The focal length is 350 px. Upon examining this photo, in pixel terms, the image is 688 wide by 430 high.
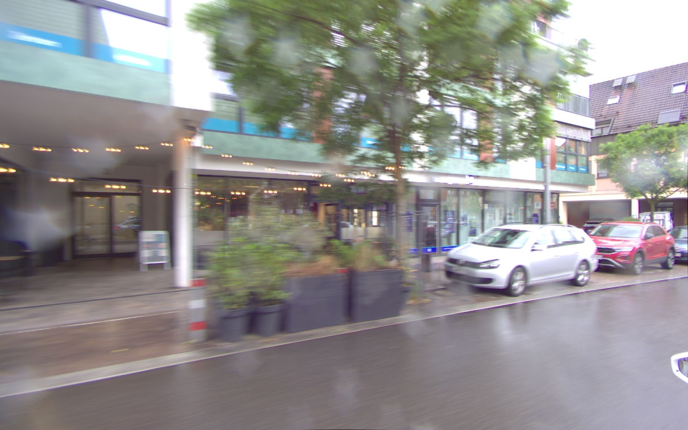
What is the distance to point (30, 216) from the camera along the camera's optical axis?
33.2ft

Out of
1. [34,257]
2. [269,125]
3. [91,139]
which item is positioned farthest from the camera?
[34,257]

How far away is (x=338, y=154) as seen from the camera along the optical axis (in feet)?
19.2

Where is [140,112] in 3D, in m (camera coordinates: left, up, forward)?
(3.73, 1.82, 6.38)

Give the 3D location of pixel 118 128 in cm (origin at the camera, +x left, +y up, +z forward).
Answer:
(490, 184, 758)

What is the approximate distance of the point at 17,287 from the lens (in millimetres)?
6946

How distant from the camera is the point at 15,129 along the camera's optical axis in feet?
24.8

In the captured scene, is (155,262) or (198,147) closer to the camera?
(198,147)

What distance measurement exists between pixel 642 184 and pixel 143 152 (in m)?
20.9

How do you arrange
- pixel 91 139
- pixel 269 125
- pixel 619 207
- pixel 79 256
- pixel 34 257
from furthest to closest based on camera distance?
pixel 619 207, pixel 79 256, pixel 34 257, pixel 91 139, pixel 269 125

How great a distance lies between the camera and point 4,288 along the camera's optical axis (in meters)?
6.90

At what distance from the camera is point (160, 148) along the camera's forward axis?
32.1 ft

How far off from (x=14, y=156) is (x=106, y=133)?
2.96 metres

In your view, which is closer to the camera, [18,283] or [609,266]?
[18,283]

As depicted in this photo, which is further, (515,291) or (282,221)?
(515,291)

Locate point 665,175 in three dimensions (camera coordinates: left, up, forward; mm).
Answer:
(-14681, 1851, 16265)

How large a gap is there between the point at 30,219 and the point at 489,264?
12.4 meters

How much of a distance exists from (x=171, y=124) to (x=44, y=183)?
7.38m

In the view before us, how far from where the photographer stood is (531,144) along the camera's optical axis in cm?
767

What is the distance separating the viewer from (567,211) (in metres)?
36.1

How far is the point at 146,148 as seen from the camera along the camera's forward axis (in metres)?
9.81

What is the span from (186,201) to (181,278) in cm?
158

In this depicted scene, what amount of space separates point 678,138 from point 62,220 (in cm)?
2396
